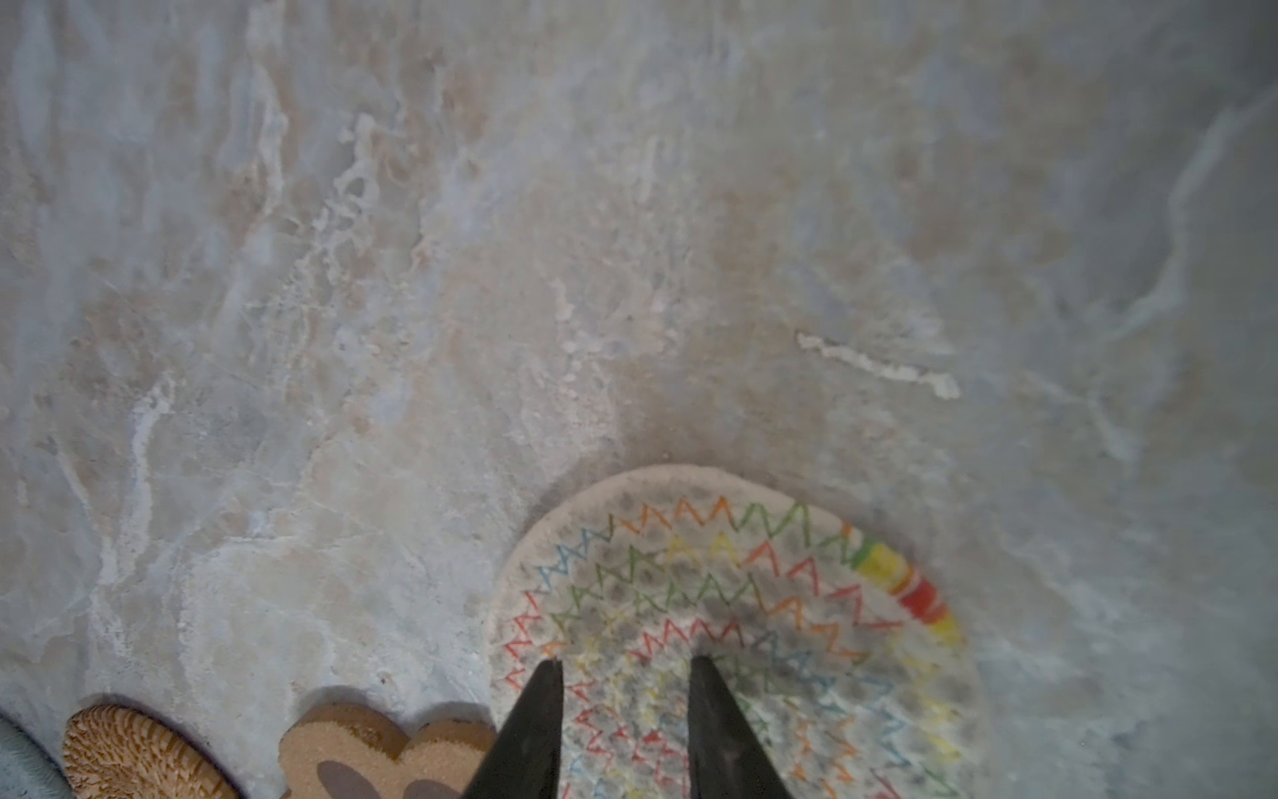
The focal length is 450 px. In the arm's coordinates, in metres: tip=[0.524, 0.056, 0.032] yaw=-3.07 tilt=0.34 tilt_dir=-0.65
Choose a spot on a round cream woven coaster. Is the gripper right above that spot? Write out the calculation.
Round cream woven coaster: at (727, 588)
Spot straight below the gripper: (629, 659)
Offset right in the picture ≈ 0.020 m
Offset up in the picture ≈ 0.020 m
Picture right, in the arm's axes = (cos(yaw), sin(yaw)) = (cos(-3.07), sin(-3.07)) = (-0.997, -0.072)
Picture up, in the arm's axes = (-sin(yaw), cos(yaw)) = (0.072, -0.997)
Move = offset right · picture right + offset up · picture up = 0.020 · (-0.997, -0.072) + 0.020 · (0.072, -0.997) = (-0.018, -0.021) m
Goal = tip + move = (0.524, 0.056) + (-0.018, -0.021) = (0.506, 0.035) m
Distance to move = √((-0.018)² + (-0.021)²) = 0.028 m
Lined up (within 0.02 m)? 0.028 ≥ 0.02, so no
